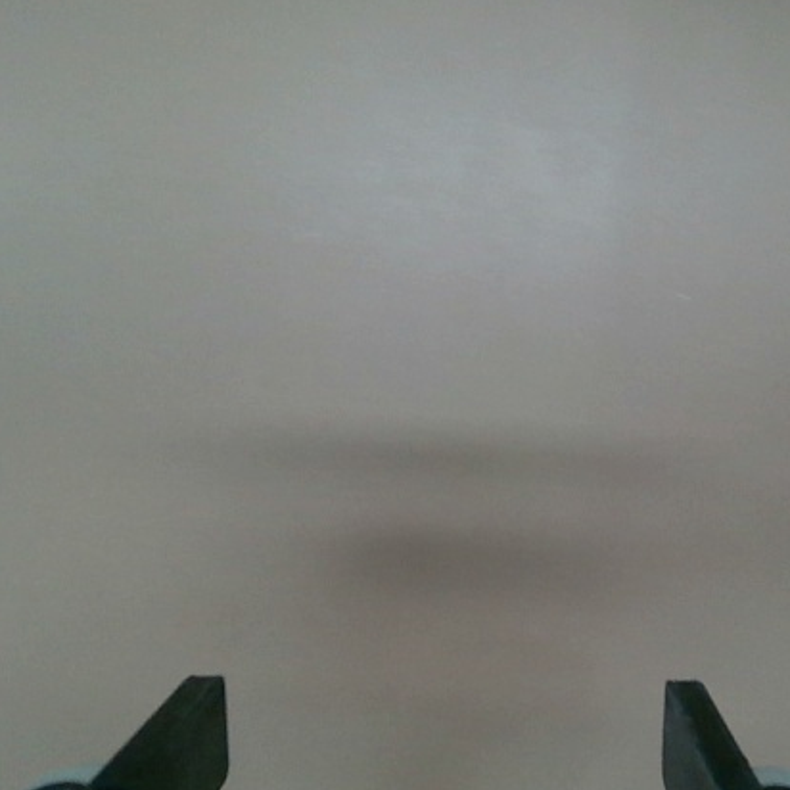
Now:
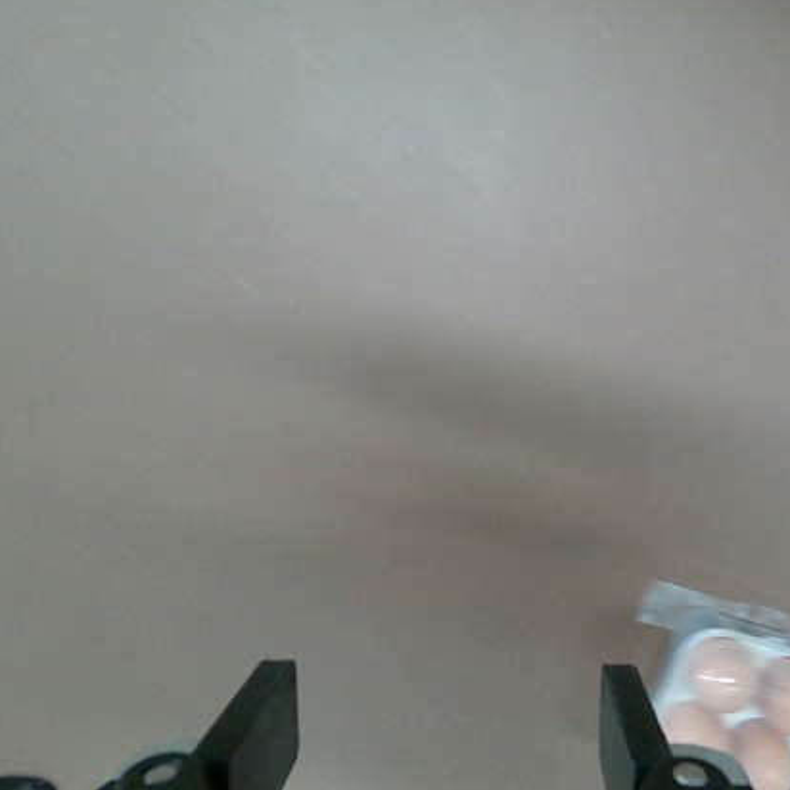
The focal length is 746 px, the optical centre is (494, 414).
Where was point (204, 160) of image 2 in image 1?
[648, 203]
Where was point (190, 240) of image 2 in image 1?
[644, 266]
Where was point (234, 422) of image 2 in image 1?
[691, 402]
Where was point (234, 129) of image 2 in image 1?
[669, 175]
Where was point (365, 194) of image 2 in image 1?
[771, 203]
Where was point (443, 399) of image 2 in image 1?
out of view
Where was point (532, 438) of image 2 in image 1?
out of view
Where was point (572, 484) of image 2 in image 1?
out of view
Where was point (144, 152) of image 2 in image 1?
[603, 207]
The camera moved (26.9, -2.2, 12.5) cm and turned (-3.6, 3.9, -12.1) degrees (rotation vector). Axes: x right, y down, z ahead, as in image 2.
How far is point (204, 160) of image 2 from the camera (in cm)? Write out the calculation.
In image 1: (648, 203)
Lens distortion: small
With the camera's turn undone = (648, 203) rotated by (3.6, -3.9, 12.1) degrees = (644, 187)
Shift in x = 644 − 204 = 440 px
Pixels from centre = 644 − 494 = 150 px
Depth = (focal length × move right − pixels from centre × move ahead) ÷ shift = (746 × 26.9 − 150 × 12.5) ÷ 440 = (20067.4 − 1875) ÷ 440 = 18192.4 ÷ 440 = 41.3 cm
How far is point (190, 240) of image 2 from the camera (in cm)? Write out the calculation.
In image 1: (644, 266)
Lens distortion: small
With the camera's turn undone = (644, 266) rotated by (3.6, -3.9, 12.1) degrees = (626, 249)
Shift in x = 626 − 190 = 436 px
Pixels from centre = 626 − 494 = 132 px
Depth = (focal length × move right − pixels from centre × move ahead) ÷ shift = (746 × 26.9 − 132 × 12.5) ÷ 436 = (20067.4 − 1650) ÷ 436 = 18417.4 ÷ 436 = 42.2 cm
